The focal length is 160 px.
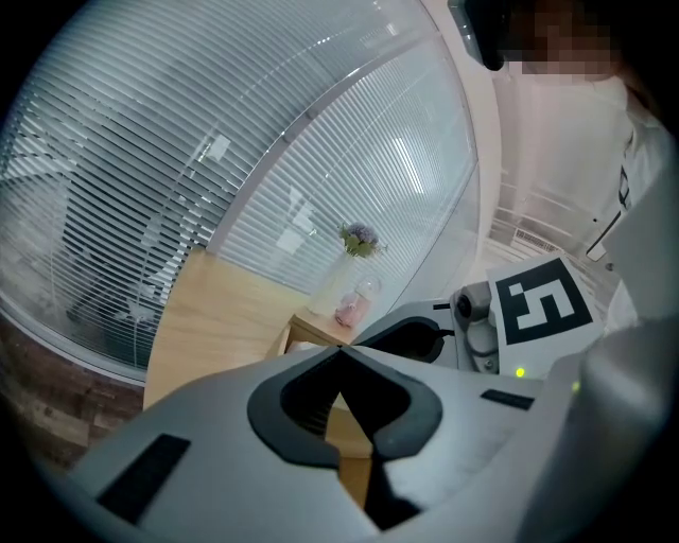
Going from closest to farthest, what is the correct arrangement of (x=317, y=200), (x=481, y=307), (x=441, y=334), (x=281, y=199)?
(x=481, y=307), (x=441, y=334), (x=281, y=199), (x=317, y=200)

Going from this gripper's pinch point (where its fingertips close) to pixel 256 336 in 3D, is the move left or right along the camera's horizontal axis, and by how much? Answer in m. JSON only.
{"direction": "left", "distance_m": 0.140}

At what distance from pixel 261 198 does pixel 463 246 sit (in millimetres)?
1986

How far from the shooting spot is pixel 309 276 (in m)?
0.593

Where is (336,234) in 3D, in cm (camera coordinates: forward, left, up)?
(58.2, 1.0, 13.0)

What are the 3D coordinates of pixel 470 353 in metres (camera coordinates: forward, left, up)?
(0.089, -0.095, -0.061)

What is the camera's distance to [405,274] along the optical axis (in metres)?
0.989

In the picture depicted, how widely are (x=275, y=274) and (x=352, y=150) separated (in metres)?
0.494

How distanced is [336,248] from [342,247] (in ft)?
0.075

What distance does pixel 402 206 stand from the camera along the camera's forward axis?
70.7cm

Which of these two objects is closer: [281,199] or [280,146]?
[280,146]

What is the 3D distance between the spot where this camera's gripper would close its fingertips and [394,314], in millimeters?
69

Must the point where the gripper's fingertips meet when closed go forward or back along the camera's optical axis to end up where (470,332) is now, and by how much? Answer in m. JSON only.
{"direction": "back", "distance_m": 0.018}

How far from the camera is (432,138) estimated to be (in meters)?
0.618

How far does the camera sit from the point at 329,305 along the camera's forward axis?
48.6 cm

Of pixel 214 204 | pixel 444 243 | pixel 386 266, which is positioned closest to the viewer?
pixel 214 204

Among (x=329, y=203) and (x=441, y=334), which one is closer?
(x=441, y=334)

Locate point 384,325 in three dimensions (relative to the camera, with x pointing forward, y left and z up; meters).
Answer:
(0.155, -0.046, -0.056)

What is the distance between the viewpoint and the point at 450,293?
2075mm

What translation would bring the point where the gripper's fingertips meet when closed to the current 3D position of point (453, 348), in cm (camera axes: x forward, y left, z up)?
(-0.9, -8.0, -0.7)

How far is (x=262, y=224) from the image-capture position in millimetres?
423

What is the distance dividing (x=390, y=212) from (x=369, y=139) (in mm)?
321

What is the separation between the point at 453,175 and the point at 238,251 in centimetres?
129.3

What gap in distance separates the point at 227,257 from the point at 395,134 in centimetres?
75.3

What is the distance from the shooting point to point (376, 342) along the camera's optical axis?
14.6cm

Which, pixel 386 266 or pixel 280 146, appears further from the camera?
pixel 386 266

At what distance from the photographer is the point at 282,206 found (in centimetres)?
43.3
